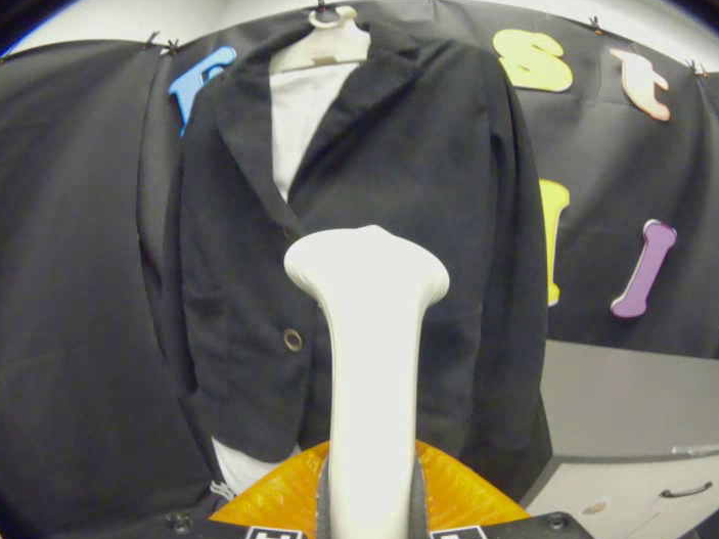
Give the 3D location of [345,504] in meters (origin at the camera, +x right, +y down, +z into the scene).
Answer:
(-0.006, 0.088, 0.081)

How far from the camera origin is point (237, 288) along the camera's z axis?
1.153 ft

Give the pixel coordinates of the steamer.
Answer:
[369, 368]

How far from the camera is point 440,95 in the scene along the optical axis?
285 mm

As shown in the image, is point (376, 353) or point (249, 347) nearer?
point (376, 353)

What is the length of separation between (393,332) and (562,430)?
27.1 centimetres

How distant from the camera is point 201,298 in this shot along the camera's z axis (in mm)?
368

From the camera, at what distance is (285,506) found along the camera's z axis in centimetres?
7.4

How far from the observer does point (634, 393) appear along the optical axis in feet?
0.914

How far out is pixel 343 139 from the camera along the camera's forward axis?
0.304 metres

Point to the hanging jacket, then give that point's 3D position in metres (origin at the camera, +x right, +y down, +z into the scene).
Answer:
(407,205), at (0.043, -0.069, 0.298)

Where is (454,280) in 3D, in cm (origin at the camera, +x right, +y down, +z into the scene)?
(8.6, 1.0, 28.9)

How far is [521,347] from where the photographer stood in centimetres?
30.2

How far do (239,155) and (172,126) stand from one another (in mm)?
814

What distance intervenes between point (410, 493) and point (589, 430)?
280mm

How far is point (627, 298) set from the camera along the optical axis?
2.047 feet

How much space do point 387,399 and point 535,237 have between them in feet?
0.854

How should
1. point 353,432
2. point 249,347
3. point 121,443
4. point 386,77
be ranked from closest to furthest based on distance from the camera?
point 353,432
point 386,77
point 249,347
point 121,443

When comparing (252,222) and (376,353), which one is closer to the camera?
(376,353)
